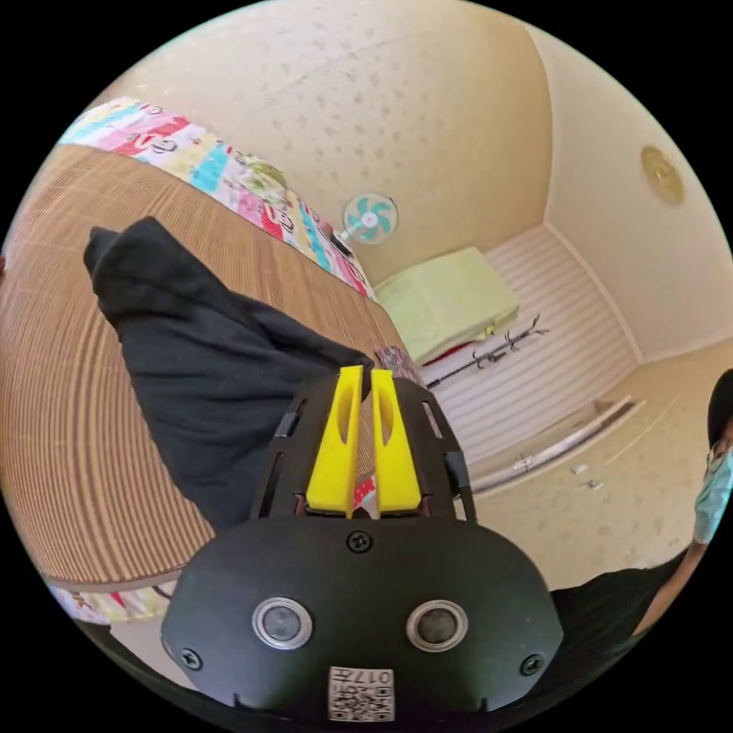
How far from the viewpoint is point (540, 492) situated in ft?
3.152

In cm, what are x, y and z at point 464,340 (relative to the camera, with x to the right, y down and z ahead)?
(102.4, -35.3, 218.7)

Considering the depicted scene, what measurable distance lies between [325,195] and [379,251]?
2.583 ft

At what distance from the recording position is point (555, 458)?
125.0 cm

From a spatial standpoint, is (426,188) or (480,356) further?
(480,356)

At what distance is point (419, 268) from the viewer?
84.40 inches

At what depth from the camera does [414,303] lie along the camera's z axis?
84.44 inches

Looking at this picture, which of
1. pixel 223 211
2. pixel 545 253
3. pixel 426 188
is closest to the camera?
pixel 223 211

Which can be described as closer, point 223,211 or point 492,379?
point 223,211

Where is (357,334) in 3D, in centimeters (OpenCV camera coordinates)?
(-5.0, -15.9, 85.8)

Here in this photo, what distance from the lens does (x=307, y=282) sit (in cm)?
69.8

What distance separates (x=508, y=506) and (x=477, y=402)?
1326mm

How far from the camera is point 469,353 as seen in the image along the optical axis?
2254mm

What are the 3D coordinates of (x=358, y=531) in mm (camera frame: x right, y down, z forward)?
(-3, 42, 49)

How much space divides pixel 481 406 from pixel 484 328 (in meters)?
0.849

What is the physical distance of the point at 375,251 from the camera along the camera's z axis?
6.032ft

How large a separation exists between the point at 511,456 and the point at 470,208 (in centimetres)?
245.5

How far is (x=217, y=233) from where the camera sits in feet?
1.330

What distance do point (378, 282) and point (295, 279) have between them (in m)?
1.784

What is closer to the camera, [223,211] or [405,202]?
[223,211]

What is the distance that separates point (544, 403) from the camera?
1815 mm

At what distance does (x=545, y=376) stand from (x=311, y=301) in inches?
93.62

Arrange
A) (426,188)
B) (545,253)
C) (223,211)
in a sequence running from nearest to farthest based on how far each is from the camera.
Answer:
1. (223,211)
2. (426,188)
3. (545,253)
